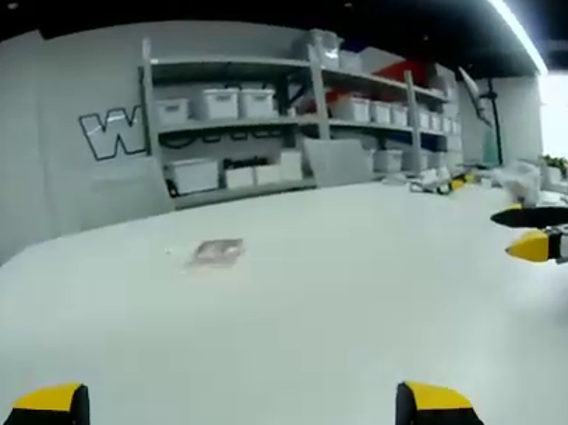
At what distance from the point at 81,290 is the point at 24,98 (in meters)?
3.40

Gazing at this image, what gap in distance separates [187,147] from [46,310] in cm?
306.6

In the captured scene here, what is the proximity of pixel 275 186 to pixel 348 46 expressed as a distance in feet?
8.54

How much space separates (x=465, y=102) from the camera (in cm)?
472.0

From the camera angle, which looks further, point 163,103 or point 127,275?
point 163,103

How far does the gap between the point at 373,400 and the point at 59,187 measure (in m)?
3.02

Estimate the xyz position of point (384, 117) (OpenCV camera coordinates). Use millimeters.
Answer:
(1276, -1213, 3450)

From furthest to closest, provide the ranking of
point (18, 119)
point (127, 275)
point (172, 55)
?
1. point (172, 55)
2. point (18, 119)
3. point (127, 275)

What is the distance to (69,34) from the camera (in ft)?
7.61

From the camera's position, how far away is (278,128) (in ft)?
11.97

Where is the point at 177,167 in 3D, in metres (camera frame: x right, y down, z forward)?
(-1.054, -0.475, 2.843)

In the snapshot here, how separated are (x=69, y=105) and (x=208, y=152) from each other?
1742 millimetres

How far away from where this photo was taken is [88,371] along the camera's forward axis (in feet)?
0.60

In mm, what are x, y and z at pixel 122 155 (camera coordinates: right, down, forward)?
(-1740, -690, 2871)

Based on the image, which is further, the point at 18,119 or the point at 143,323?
the point at 18,119

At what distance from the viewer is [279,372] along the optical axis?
0.641ft

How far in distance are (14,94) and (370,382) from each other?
3845 mm

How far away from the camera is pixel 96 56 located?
8.400 feet

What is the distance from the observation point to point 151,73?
2.35m

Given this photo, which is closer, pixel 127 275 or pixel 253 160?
pixel 127 275

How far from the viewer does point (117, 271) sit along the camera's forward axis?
44.6 cm

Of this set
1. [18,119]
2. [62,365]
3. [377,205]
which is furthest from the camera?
[18,119]

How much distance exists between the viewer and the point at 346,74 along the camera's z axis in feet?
10.38
